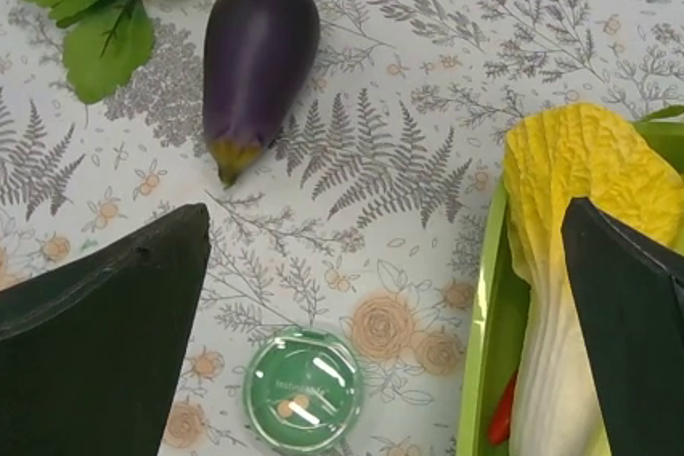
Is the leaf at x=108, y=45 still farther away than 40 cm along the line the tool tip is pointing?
Nope.
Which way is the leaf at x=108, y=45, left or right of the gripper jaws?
Left.
